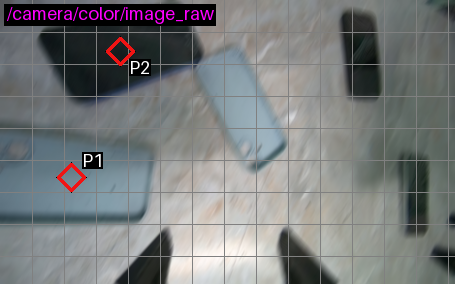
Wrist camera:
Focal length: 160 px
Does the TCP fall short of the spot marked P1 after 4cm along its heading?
Yes
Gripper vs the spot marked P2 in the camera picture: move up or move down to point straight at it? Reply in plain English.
To line up on the spot marked P2, the camera view shows the gripper should go up.
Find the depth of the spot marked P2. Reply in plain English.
Along the camera's viewing axis, the spot marked P2 is 17.1cm out.
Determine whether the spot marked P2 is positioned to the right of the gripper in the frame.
No
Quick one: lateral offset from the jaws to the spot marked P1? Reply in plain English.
The left-right offset of the spot marked P1 with respect to the end effector is 14.8cm left.
